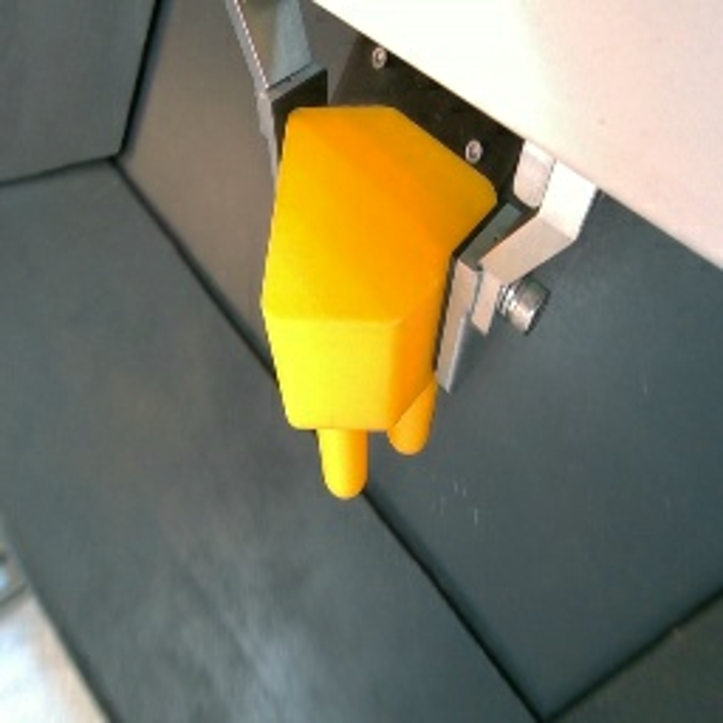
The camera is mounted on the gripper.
the spot at pixel (131, 103) camera depth	38.6 cm
viewer distance to the spot at pixel (490, 574)	31.3 cm
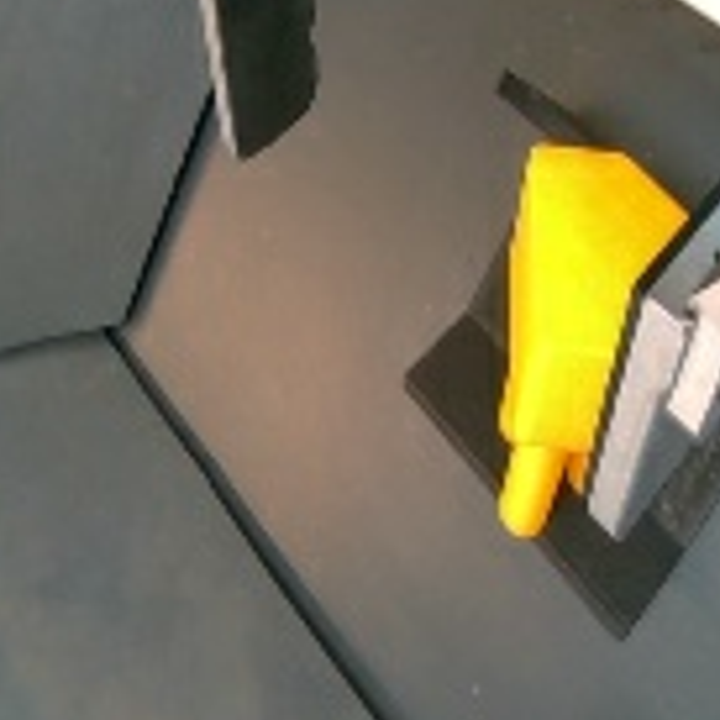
the spot at pixel (97, 585) camera depth	42.6 cm
viewer distance to the spot at pixel (55, 480)	45.2 cm
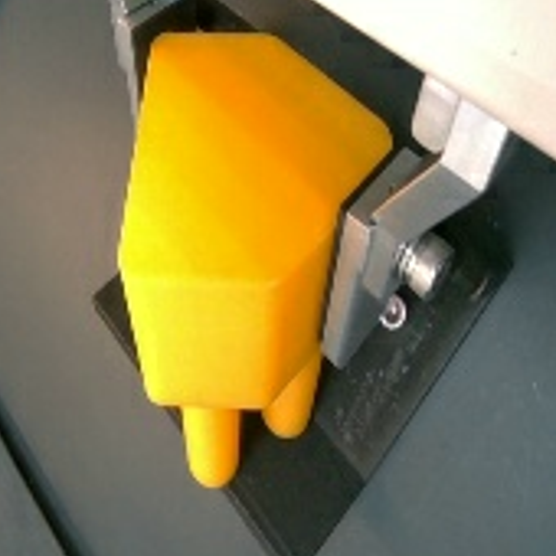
the spot at pixel (233, 217) camera depth	11.0 cm
viewer distance to the spot at pixel (446, 364)	18.3 cm
